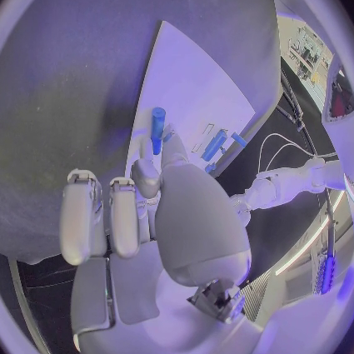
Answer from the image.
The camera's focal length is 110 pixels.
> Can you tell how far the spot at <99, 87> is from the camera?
61 millimeters.
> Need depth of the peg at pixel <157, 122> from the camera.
104 millimeters.
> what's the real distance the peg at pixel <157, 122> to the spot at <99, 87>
59 millimeters.
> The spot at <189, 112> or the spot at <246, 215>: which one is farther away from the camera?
The spot at <246, 215>.
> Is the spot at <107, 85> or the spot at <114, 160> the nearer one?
The spot at <107, 85>.
